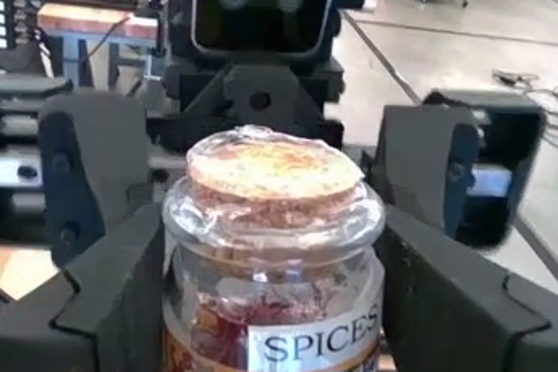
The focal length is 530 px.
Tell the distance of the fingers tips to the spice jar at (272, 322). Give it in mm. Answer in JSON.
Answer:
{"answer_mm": 30}
